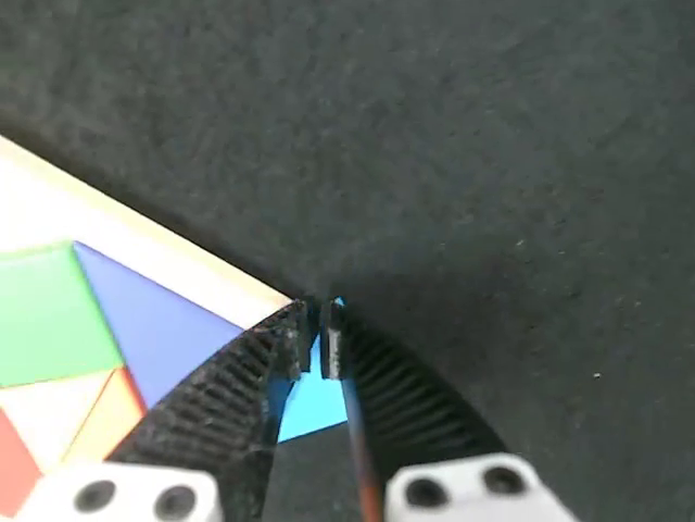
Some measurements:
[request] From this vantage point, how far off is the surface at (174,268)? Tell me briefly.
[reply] I'd say 12.3 cm.
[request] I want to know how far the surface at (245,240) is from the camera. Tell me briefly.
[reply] 12.9 cm from the camera.
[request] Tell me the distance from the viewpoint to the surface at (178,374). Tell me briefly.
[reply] Roughly 13.4 cm from the viewpoint.
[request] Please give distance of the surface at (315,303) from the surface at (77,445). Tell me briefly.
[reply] Around 8.1 cm, point to point.
